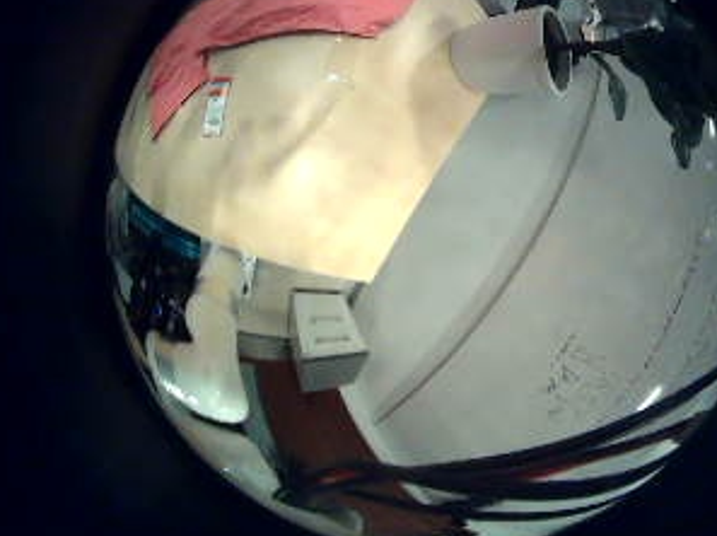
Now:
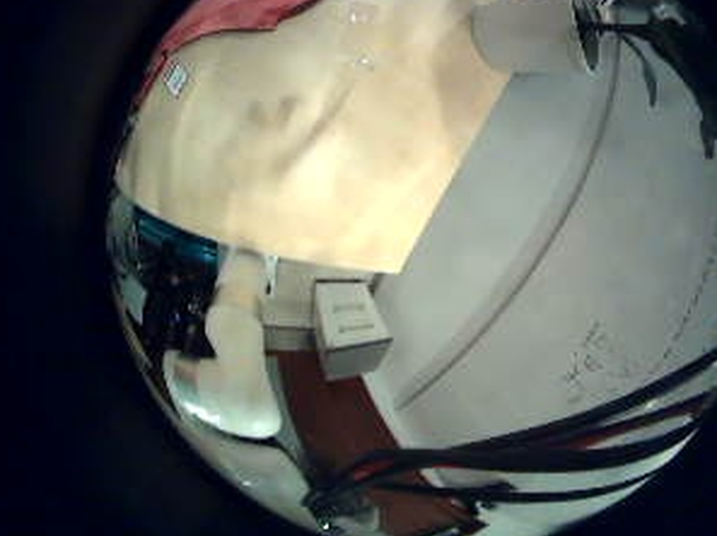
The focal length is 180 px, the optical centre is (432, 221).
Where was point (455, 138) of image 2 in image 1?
[430, 154]
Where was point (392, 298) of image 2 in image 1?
[370, 311]
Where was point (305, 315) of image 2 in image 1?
[283, 324]
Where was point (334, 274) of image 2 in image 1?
[312, 283]
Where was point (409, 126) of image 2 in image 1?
[385, 142]
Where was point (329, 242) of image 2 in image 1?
[305, 247]
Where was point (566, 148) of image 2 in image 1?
[541, 166]
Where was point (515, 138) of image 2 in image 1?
[494, 156]
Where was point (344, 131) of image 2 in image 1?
[324, 144]
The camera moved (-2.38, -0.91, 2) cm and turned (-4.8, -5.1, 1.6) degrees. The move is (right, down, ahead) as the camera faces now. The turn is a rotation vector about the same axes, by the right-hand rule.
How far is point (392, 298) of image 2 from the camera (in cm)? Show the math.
Match in image 1: (370, 311)
Lens distortion: too large to triangulate
Depth: about 114.2 cm
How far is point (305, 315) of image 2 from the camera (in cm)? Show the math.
Match in image 1: (283, 324)
Lens distortion: too large to triangulate
Depth: about 114.1 cm
